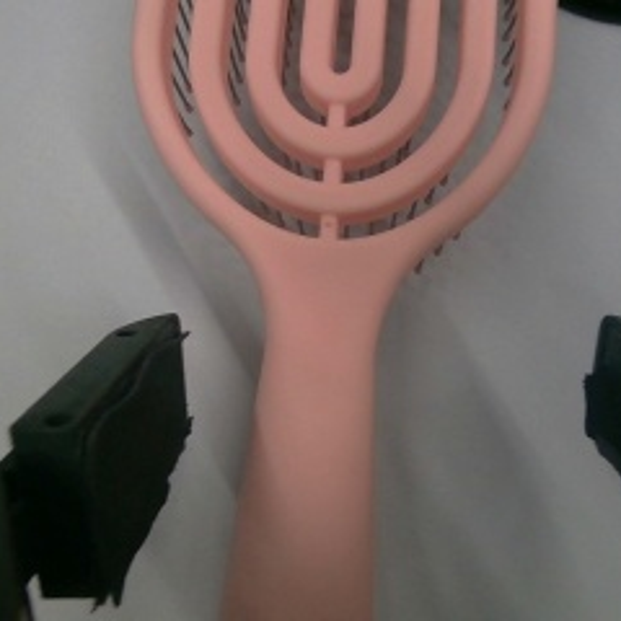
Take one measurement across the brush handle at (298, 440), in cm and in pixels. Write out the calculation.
Physical span: about 2.0 cm
Edge pixels: (251, 437), (372, 445)
Apparent span = sqrt((372 - 251)^2 + (445 - 437)^2) = 121 px
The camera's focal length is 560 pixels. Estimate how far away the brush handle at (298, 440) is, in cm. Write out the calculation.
Depth = focal length * physical span / apparent span = 560 * 2.0 / 121 = 9.3 cm
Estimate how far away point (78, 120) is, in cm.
13.0
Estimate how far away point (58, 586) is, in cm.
6.3
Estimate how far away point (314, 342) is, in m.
0.096
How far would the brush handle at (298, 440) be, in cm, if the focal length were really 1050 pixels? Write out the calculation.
Depth = focal length * physical span / apparent span = 1050 * 2.0 / 121 = 17.4 cm
